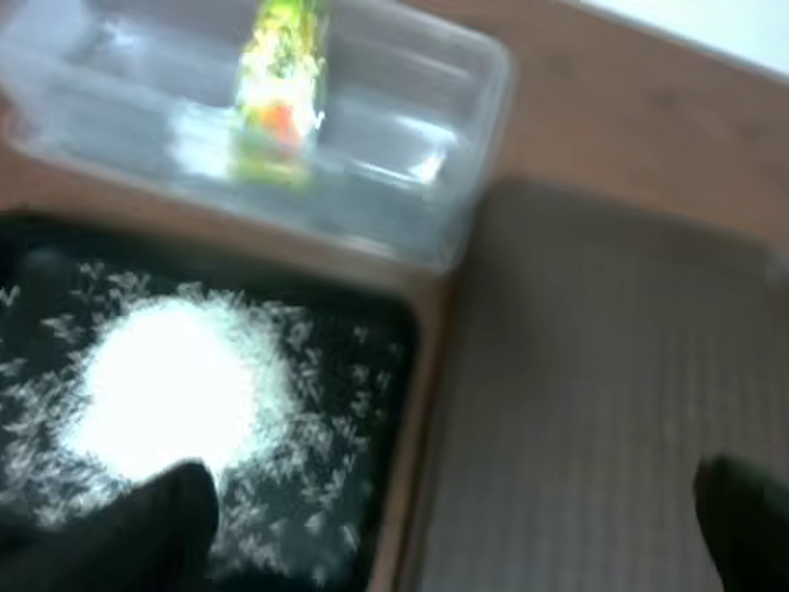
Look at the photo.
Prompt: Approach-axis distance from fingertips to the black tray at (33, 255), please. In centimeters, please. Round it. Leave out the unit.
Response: 25

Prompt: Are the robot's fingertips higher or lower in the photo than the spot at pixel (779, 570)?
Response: higher

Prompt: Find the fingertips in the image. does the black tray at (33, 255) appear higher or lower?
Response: higher

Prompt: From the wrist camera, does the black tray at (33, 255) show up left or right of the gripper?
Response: left

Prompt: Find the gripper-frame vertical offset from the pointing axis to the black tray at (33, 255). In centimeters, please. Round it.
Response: 5 down

